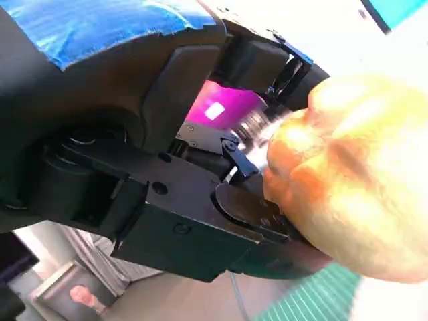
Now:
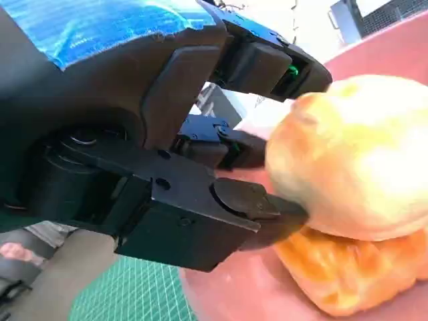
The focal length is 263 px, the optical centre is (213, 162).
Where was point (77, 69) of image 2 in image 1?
on the gripper
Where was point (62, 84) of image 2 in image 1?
on the gripper
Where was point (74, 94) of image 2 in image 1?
on the gripper
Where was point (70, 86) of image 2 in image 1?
on the gripper
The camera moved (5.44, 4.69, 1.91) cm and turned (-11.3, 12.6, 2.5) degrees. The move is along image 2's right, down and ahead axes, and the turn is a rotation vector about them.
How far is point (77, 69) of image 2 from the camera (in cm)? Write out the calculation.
Match in image 1: it moves with the camera, so can't triangulate
Estimated depth ≈ 5.2 cm
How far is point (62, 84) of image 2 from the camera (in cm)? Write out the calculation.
Match in image 1: it moves with the camera, so can't triangulate
Estimated depth ≈ 5.2 cm
